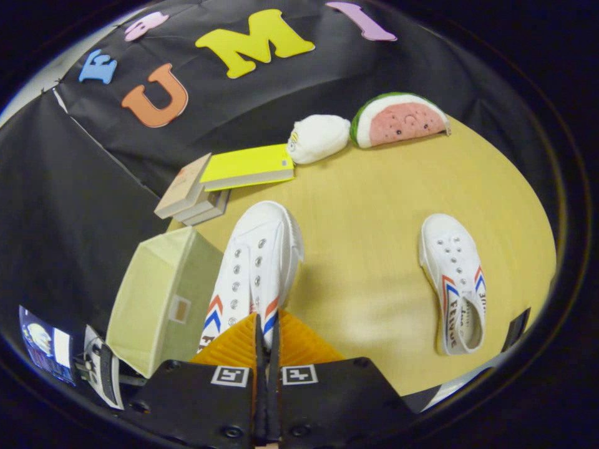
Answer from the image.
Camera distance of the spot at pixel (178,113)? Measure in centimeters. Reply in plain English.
It's about 59.1 centimeters away.
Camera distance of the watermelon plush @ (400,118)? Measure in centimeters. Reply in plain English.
It's about 38.5 centimeters away.
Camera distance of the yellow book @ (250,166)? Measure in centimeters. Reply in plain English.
It's about 52.7 centimeters away.
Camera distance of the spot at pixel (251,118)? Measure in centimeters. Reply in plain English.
It's about 66.7 centimeters away.
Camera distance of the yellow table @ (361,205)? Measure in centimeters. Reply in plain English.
It's about 38.6 centimeters away.
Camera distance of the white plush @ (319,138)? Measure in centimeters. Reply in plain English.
It's about 47.7 centimeters away.
